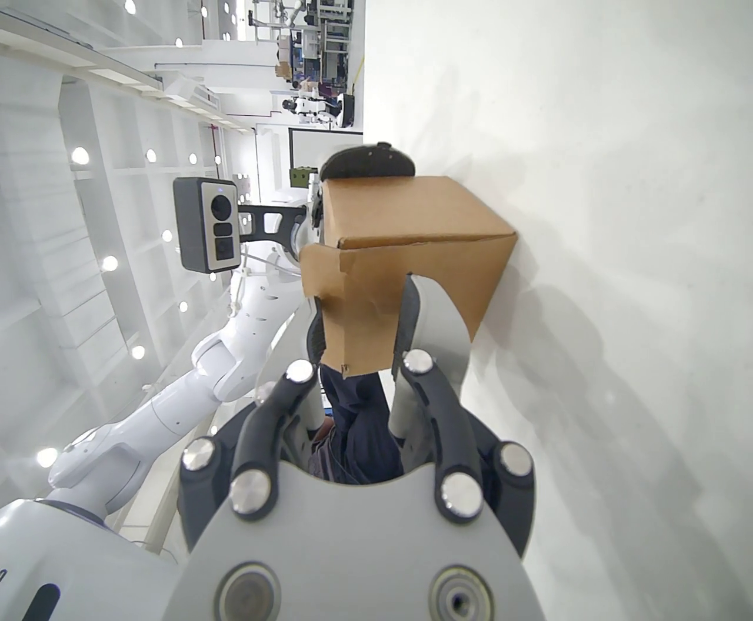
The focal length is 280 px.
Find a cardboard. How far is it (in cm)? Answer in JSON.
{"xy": [385, 229], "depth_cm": 11.3}
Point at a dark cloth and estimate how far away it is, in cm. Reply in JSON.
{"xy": [359, 449], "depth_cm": 79.7}
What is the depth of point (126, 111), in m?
4.185
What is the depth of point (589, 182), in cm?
8.0
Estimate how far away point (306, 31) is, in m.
3.819
